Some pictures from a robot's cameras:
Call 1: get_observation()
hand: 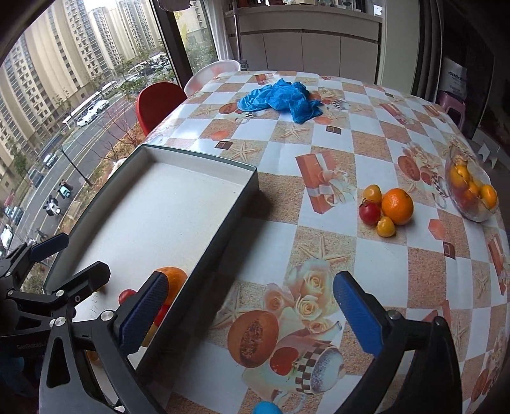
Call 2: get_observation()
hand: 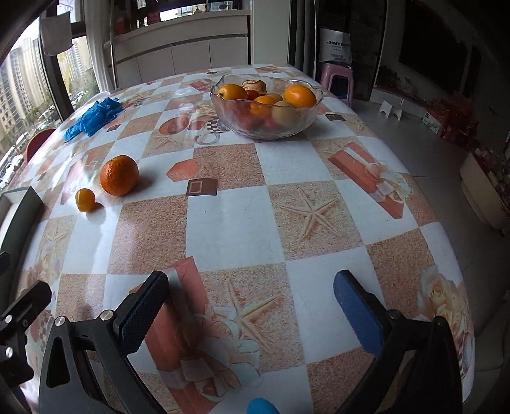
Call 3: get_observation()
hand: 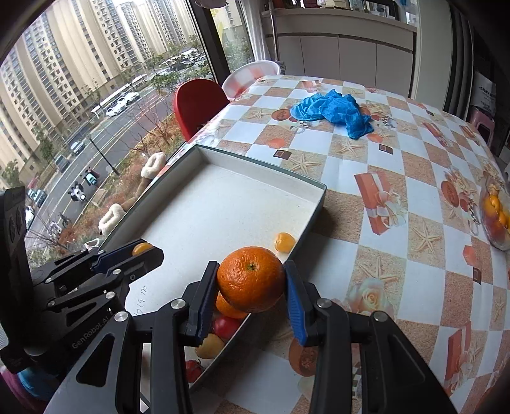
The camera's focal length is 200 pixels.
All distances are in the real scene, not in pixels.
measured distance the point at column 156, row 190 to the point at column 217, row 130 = 174 mm
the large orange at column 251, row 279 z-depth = 91 mm
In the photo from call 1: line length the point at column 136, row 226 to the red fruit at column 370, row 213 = 266 mm
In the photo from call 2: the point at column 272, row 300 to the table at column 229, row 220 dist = 62 mm
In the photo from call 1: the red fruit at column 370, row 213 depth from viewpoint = 168 mm
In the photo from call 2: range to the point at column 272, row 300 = 105 mm
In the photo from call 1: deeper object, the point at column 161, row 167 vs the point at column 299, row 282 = the point at column 161, row 167
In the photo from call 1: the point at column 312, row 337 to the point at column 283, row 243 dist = 91 mm
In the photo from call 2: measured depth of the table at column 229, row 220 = 138 mm
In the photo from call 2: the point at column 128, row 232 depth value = 131 mm
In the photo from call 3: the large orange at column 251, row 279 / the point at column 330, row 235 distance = 137 mm
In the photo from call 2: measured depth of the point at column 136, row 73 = 1018 mm
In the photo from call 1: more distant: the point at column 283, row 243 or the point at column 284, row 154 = the point at column 284, row 154
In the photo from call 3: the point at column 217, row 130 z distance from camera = 350 mm
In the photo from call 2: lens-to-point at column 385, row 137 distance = 1281 mm
